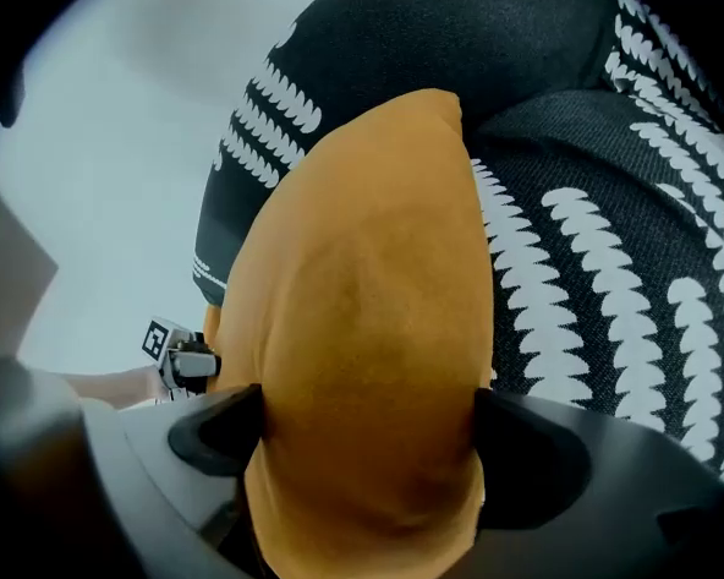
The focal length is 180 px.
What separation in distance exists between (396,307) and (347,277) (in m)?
0.031

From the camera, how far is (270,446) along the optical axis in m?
0.083

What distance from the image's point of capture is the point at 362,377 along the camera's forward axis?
82mm

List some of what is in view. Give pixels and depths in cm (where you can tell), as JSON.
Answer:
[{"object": "seat", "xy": [602, 268]}, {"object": "pillow", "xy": [369, 365], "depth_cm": 8.3}]

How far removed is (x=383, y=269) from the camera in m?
0.098

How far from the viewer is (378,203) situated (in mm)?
111

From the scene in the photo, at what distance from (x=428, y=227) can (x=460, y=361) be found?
0.249 ft

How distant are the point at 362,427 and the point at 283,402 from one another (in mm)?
46

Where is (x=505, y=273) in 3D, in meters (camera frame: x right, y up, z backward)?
(0.115, 0.014, -0.127)

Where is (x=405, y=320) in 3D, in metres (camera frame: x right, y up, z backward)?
(0.021, -0.015, -0.087)

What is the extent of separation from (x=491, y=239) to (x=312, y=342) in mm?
167

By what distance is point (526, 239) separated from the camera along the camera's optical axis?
4.78 inches

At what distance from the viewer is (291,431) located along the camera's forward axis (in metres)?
0.081

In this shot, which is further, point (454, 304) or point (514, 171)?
point (514, 171)

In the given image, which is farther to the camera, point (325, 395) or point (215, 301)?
point (215, 301)

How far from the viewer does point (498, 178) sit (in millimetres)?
156

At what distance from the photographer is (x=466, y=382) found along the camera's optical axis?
0.080 meters

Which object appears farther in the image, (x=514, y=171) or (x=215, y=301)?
(x=215, y=301)
